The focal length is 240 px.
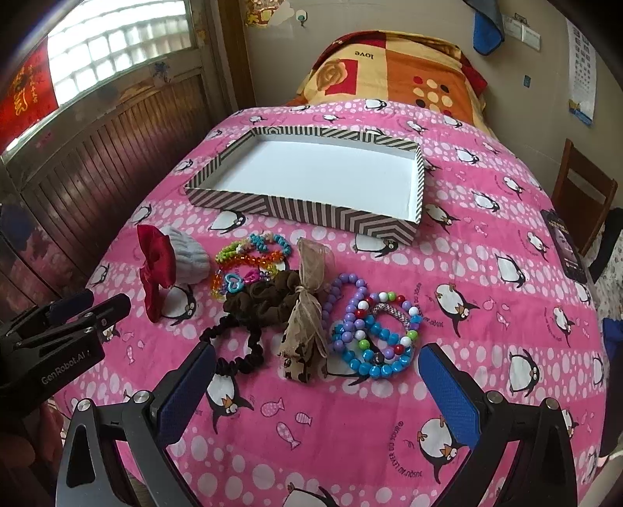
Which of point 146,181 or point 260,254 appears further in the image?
point 146,181

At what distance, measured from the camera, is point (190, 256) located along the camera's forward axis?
0.227 meters

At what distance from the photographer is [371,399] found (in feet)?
0.569

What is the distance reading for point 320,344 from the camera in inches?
7.21

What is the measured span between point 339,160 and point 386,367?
0.333 metres

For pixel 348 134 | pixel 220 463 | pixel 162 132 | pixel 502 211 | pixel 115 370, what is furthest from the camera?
pixel 162 132

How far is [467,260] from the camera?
0.810ft

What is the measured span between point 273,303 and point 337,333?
6.3 cm

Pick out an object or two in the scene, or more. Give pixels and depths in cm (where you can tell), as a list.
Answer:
- grey scrunchie (190, 254): 22.8 cm
- wooden chair (584, 199)
- black hair tie (237, 351)
- dark booklet (564, 242)
- brown scrunchie (264, 304): 21.1 cm
- striped shallow box (311, 213): 26.8 cm

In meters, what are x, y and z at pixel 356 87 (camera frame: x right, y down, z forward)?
(0.112, -0.490, 0.476)

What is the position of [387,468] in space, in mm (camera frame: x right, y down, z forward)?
(58, 150, 137)

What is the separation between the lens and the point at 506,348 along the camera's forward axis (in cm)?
18.0

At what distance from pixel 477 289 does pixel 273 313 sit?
0.219 meters

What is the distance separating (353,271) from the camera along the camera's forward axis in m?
0.246

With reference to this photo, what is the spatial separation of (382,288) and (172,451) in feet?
0.849

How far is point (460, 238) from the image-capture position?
0.266 m

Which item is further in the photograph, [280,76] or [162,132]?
[280,76]

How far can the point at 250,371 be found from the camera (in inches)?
7.57
